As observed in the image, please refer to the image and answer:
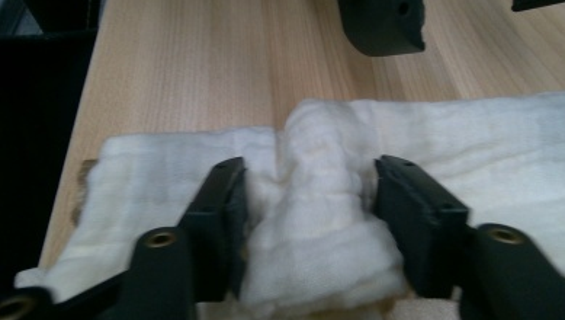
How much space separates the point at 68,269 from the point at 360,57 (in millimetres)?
134

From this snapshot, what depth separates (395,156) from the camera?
96 millimetres

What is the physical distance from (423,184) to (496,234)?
1.7 cm

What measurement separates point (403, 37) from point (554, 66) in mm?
114

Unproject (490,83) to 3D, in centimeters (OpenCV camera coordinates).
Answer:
(9.0, -3.3, 13.6)

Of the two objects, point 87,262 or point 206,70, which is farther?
point 206,70

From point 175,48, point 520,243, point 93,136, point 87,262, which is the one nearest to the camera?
point 520,243

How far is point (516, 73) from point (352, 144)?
99 millimetres

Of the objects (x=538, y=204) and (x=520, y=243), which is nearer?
(x=520, y=243)

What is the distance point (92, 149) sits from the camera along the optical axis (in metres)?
0.124

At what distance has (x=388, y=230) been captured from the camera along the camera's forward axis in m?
0.076

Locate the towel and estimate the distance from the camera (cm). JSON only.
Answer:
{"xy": [318, 204], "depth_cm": 7.7}

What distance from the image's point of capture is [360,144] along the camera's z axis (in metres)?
0.096

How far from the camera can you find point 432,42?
0.484 feet

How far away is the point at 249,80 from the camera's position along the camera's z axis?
0.455 feet

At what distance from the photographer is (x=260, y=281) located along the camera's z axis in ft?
0.225

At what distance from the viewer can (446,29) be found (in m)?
0.151

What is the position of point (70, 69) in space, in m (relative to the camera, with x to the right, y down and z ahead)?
(-0.140, -0.060, 0.208)
